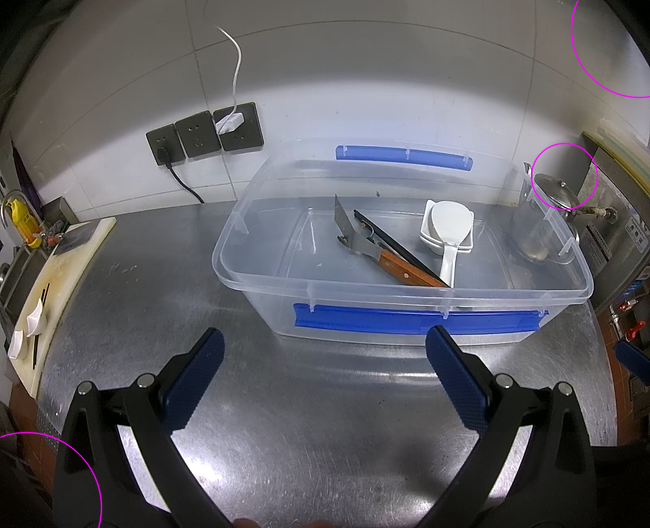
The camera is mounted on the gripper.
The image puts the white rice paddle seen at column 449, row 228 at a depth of 14.3 inches.
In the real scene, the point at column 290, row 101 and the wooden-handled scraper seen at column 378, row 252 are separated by 11.9 inches, point to point.
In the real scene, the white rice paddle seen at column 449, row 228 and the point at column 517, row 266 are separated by 6.3 inches, point to point.
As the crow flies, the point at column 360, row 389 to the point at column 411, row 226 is 11.7 inches.
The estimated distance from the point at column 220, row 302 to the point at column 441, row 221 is 14.7 inches.
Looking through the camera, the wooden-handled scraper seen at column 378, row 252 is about 14.4 inches away.
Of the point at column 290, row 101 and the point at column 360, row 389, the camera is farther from the point at column 290, row 101.
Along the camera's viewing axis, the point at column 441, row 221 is 14.5 inches out.
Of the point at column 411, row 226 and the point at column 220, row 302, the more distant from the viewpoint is the point at column 411, row 226.
